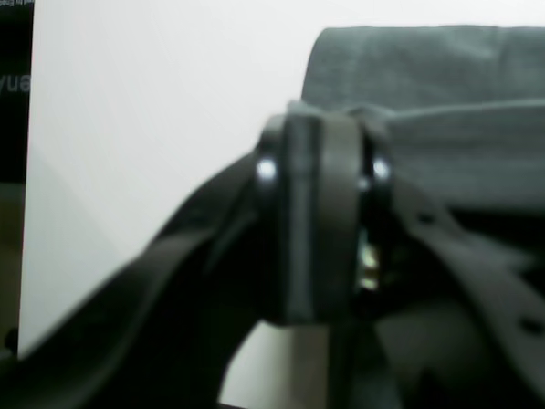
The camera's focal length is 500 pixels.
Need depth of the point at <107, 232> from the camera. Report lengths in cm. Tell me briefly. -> Measured from the camera, the point at <107, 232> is 24.3cm away.
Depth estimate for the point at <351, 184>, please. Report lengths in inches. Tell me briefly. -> The camera is separated from the point at <351, 184> by 3.6in.
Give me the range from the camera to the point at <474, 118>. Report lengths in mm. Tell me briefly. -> The point at <474, 118> has a depth from the camera of 147mm.
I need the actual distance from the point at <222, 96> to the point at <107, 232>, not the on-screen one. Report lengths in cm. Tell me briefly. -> The 3D distance between the point at <222, 96> and the point at <107, 232> comes to 8.6cm.
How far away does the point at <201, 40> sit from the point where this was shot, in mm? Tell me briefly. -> The distance from the camera to the point at <201, 40> is 218mm.
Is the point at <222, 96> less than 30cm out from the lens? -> Yes
